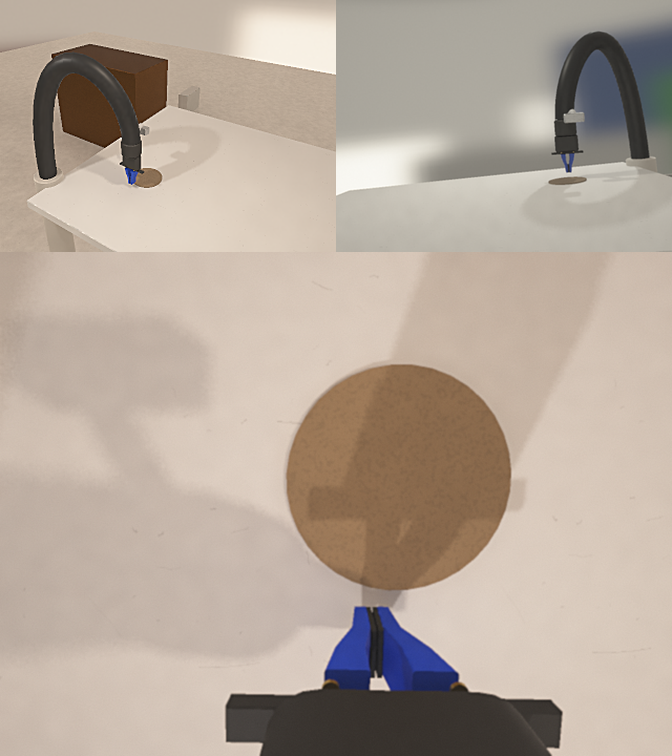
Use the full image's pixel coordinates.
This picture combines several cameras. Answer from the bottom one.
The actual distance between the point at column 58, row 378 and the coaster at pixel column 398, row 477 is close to 154 mm.
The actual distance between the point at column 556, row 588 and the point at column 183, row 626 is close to 182 mm.
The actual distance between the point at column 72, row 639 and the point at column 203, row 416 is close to 125 mm.
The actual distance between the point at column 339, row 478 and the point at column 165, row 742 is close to 160 mm.
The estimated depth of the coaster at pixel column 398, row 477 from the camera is 151 mm.
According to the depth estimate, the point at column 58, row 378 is 145 mm from the camera.
